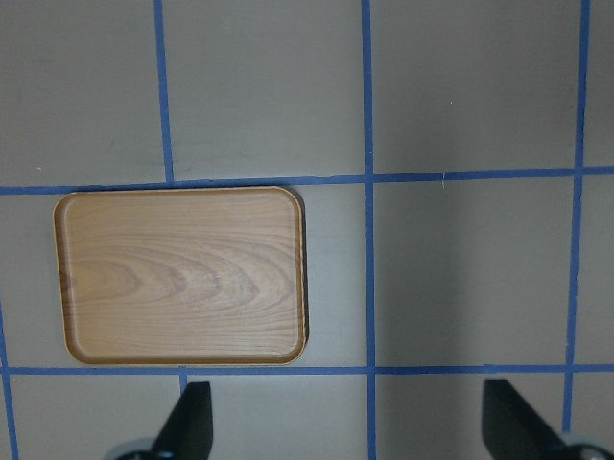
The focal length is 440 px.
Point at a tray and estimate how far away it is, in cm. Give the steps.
Position in the image: (177, 277)
Edges: (59, 281), (303, 274)
Size in pixels = sqrt((303 - 59)^2 + (281 - 274)^2) = 244 px
True size: about 31.1 cm
Distance = focal length * true size / size in pixels = 440 * 31.1 / 244 = 56.1 cm
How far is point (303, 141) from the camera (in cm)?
52.8
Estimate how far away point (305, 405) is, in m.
0.568
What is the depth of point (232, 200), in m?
0.540
